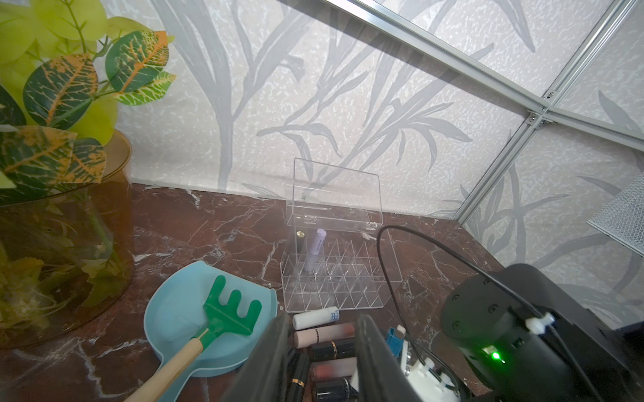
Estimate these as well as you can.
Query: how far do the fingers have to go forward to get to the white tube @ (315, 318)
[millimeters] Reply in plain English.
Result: The axial distance from the jaws to the white tube @ (315, 318) is 151 millimeters.
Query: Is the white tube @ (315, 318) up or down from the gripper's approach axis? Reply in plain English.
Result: For pointing at the white tube @ (315, 318), the required vertical shift in the tool frame is down.
